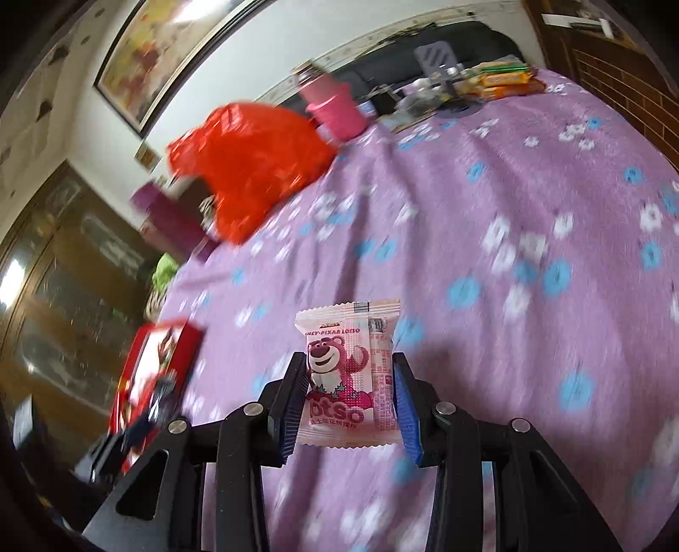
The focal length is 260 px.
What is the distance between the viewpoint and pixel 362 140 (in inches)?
15.89

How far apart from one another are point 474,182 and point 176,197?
1580mm

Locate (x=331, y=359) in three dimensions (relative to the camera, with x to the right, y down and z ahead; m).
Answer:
(-0.006, 0.028, 0.106)

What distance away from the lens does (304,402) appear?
0.330 ft

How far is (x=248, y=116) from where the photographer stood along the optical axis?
0.350 metres

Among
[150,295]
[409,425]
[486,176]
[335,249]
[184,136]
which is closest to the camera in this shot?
[409,425]

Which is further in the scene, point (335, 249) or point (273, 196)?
point (273, 196)

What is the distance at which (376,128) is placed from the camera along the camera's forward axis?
404 millimetres

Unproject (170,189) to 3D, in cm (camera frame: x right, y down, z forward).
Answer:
(-105.3, -61.3, 121.6)

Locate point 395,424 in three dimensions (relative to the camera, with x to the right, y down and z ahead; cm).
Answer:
(2.0, 5.3, 9.5)

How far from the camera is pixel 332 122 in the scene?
0.415m

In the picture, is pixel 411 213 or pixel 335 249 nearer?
pixel 411 213

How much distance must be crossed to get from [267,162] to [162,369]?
36.9 cm

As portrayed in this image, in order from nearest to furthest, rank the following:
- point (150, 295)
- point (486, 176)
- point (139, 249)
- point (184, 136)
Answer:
point (486, 176) → point (184, 136) → point (150, 295) → point (139, 249)

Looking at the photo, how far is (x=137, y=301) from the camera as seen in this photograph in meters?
2.446

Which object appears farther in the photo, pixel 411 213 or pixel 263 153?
pixel 263 153

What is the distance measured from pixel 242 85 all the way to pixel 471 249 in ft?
6.422

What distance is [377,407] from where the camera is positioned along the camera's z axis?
0.313 ft

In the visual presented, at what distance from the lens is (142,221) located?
246.0cm

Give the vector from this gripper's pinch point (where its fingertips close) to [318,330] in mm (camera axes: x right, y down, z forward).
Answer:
(-14, -19, -11)

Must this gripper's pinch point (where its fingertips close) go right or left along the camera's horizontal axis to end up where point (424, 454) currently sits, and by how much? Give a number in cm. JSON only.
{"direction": "right", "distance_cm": 2.1}

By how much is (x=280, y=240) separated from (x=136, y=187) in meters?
3.045

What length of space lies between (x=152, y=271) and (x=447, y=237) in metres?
3.611

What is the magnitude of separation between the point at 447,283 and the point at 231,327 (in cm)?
24.9

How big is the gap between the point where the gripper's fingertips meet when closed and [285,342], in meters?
0.118

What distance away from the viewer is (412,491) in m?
0.111

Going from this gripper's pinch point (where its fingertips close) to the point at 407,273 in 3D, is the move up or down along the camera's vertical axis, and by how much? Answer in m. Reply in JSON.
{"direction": "up", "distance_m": 0.051}
